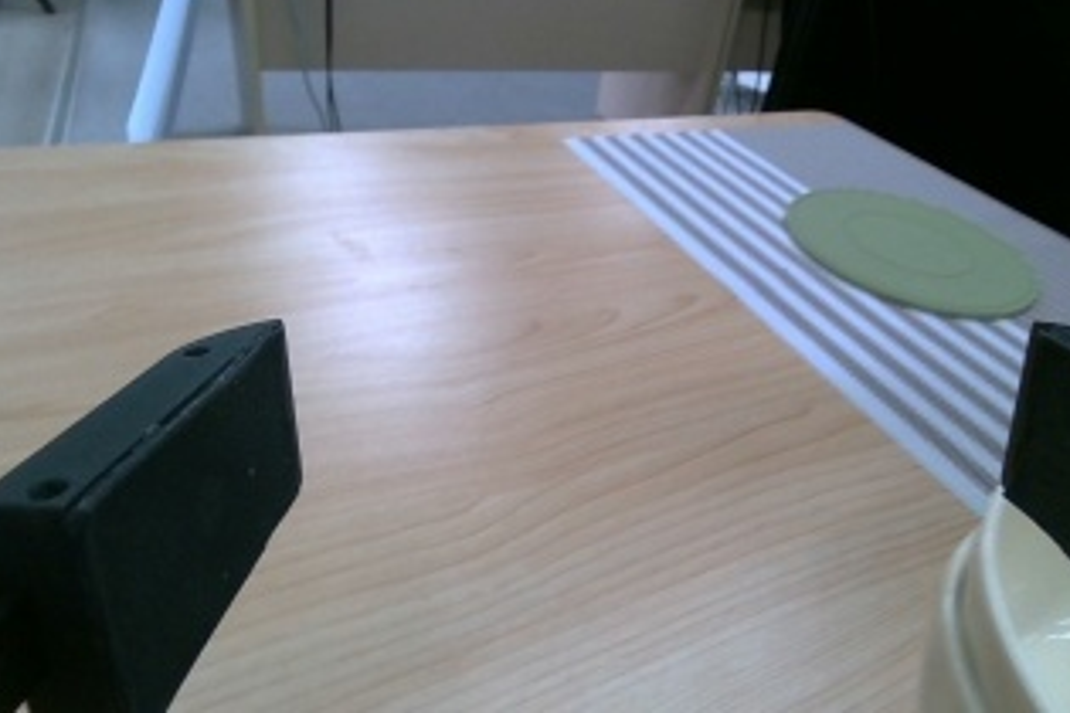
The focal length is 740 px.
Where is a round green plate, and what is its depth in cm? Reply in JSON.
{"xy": [898, 246], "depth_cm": 47.9}
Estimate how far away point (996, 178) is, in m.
1.288
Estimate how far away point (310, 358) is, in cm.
31.4
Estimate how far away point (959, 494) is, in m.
0.300
